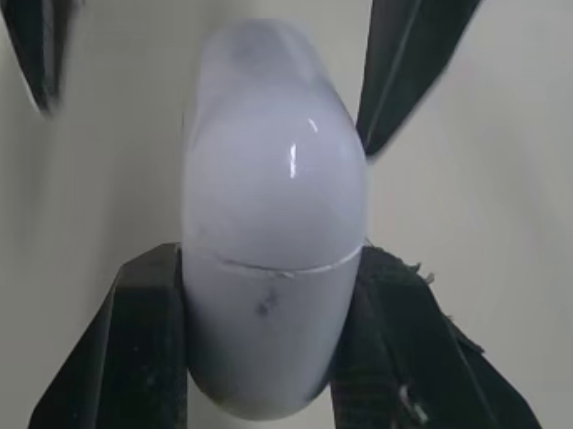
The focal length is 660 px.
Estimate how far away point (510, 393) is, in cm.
6.4
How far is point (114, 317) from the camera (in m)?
0.071
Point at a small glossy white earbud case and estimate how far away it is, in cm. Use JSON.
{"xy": [271, 239], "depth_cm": 6.4}
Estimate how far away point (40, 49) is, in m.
0.093
